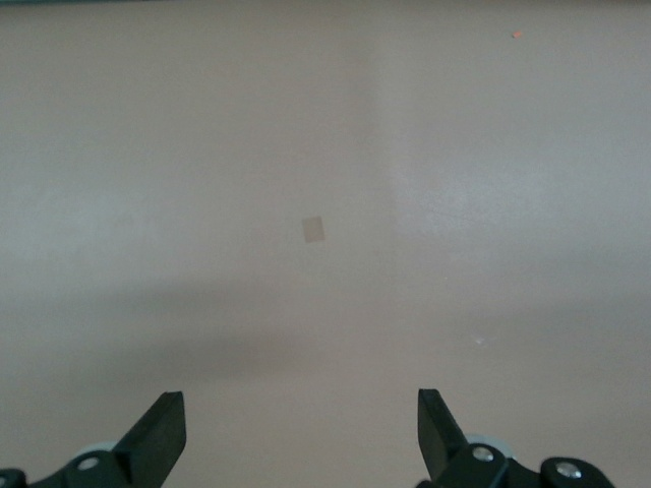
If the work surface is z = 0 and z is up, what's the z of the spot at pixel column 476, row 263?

Approximately 0.0 centimetres

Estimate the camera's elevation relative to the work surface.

Approximately 47.4 centimetres

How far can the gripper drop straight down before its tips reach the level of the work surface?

Approximately 31.2 centimetres

